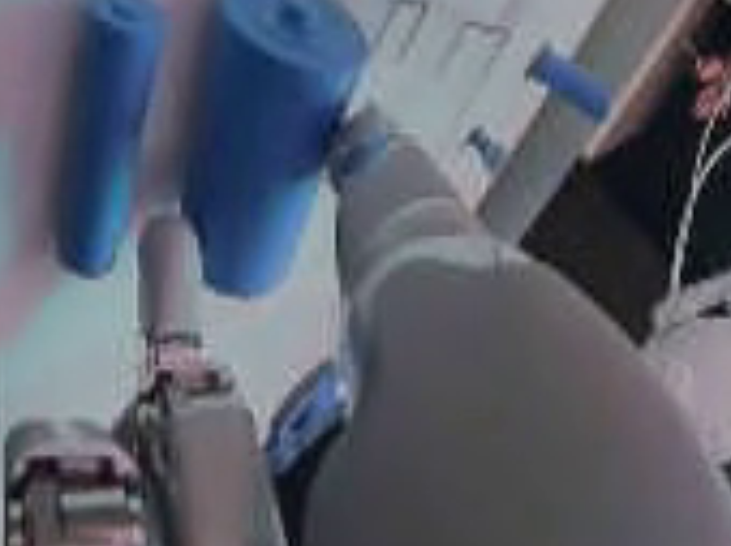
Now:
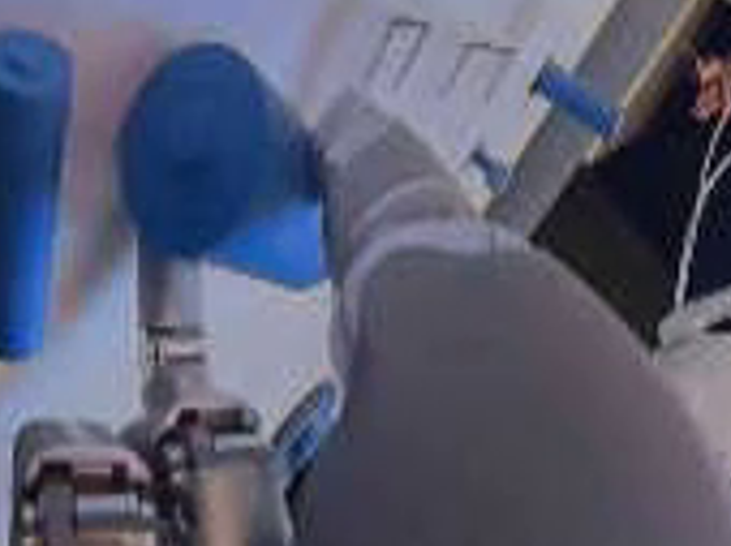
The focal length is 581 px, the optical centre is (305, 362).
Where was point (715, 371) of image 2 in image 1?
[707, 354]
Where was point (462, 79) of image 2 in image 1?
[461, 57]
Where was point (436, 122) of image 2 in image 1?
[437, 102]
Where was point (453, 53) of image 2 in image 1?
[452, 31]
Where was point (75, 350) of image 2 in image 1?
[100, 295]
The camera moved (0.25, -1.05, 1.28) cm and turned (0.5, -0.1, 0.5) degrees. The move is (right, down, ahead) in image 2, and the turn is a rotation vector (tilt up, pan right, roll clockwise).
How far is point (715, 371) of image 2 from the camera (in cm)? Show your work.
Match in image 1: (707, 354)
Lens distortion: too large to triangulate
Depth ≈ 33.7 cm
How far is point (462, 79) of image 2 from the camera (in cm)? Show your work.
Match in image 1: (461, 57)
Lens distortion: too large to triangulate
Depth ≈ 16.7 cm
